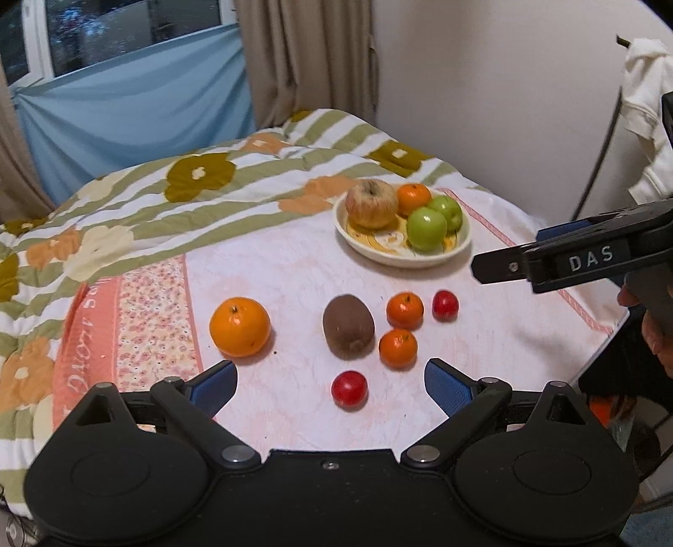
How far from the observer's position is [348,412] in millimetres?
267

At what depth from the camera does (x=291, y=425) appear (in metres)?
0.259

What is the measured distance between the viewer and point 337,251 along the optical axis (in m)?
0.419

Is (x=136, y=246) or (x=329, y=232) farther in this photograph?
(x=136, y=246)

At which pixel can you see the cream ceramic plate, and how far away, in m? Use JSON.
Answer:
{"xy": [436, 258], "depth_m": 0.354}

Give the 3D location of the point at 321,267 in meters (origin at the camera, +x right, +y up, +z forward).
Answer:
(-0.012, 0.031, 0.399)

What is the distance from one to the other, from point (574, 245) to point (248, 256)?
384mm

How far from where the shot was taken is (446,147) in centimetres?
116.2

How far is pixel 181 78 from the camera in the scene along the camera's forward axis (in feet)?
3.584

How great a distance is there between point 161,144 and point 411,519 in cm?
165.7

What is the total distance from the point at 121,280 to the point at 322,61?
1288 millimetres

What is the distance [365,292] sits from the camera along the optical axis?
0.367 meters

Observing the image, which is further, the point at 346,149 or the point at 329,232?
the point at 346,149

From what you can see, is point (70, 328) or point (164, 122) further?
point (164, 122)

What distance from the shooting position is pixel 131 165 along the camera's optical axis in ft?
4.012

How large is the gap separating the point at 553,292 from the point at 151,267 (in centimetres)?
58.0

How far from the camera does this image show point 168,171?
0.958 metres

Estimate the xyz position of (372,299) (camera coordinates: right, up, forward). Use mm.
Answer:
(47, -9, 358)
